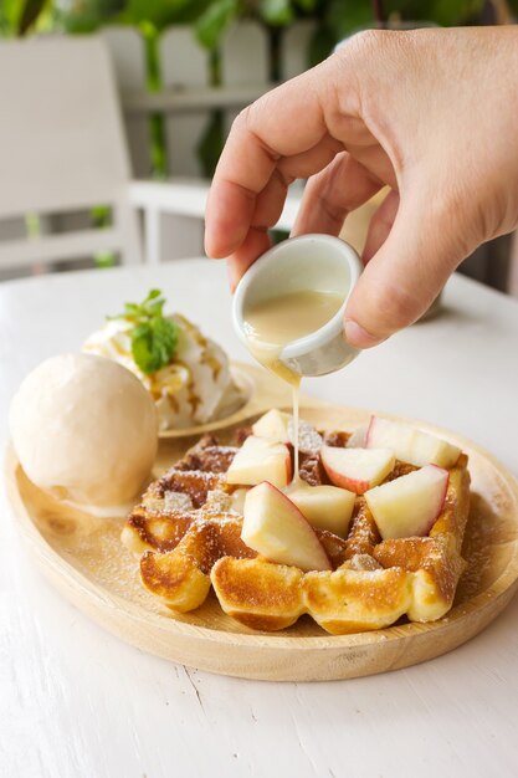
[request] Can you tell me whether the green herb garnish or the apple slice at x=410, y=444 is closer to the camera?
[reply] the apple slice
[request] Guess the length of the apple slice at x=410, y=444.
[reply] 38 mm
[request] How long is the green herb garnish physically?
[reply] 38 mm
[request] Depth reading at the golden brown waffle at x=283, y=592?
[reply] 492 mm
